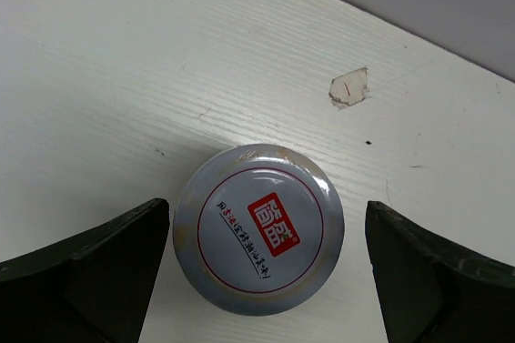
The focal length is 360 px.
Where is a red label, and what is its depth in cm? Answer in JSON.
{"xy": [273, 223], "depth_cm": 12.3}
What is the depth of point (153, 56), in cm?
20.6
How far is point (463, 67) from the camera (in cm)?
24.5
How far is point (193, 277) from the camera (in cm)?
12.1
